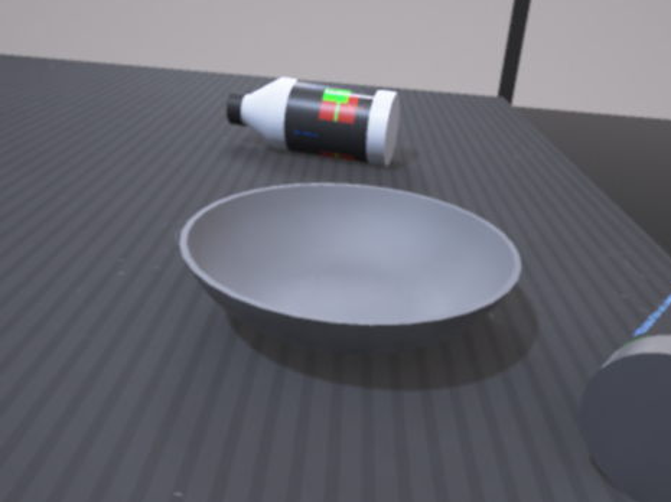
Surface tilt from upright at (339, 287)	90 deg
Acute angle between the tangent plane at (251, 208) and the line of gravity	27 deg
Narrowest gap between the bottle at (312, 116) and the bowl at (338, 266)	15.3 centimeters
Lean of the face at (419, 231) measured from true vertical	40 deg
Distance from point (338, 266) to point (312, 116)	21.3 centimeters
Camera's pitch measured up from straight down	65 deg
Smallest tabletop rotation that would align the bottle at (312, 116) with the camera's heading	76 deg
